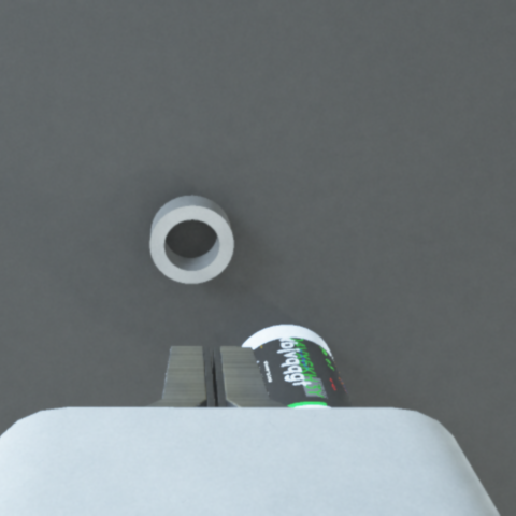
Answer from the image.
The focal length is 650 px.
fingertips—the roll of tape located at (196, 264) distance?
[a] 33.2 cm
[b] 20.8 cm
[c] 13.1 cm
b
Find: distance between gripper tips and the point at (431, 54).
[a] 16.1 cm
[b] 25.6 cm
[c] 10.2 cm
b
